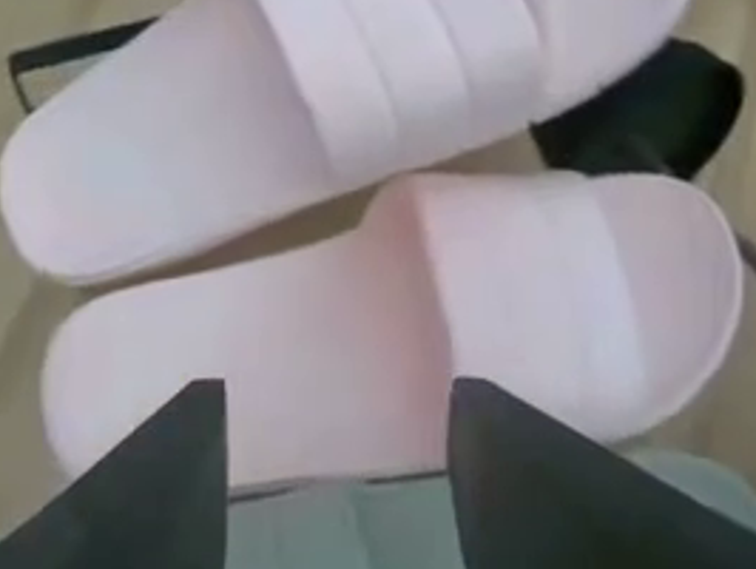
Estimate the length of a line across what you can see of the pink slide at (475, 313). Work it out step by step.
Actual span ~ 24.5 cm
Edges: (44, 384), (740, 271)
Span in the image = sqrt((740 - 44)**2 + (384 - 271)**2) = 705 px
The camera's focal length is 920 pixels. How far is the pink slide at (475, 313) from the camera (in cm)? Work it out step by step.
Distance = focal length * actual span / span in the image = 920 * 24.5 / 705 = 32.0 cm
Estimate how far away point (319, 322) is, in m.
0.322
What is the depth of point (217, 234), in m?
0.339
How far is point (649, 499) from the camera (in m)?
0.074
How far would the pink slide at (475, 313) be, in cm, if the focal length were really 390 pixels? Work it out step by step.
Distance = focal length * actual span / span in the image = 390 * 24.5 / 705 = 13.6 cm
